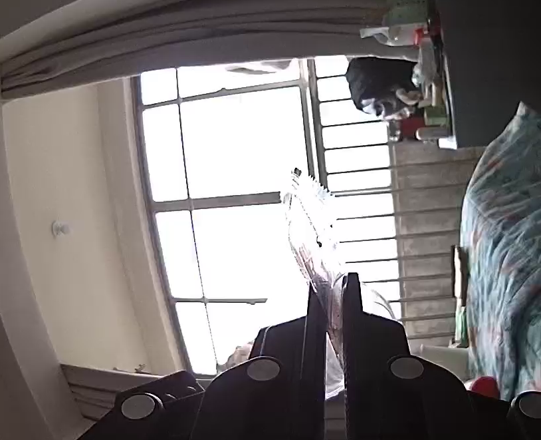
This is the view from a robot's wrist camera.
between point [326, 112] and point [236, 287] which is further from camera point [236, 287]
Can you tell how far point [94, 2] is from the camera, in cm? approximately 126 centimetres
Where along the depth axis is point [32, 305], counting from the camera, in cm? approximately 186 centimetres
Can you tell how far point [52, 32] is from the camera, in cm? approximately 146 centimetres
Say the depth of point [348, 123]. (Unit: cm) approximately 244 centimetres
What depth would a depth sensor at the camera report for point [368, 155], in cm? approximately 245 centimetres
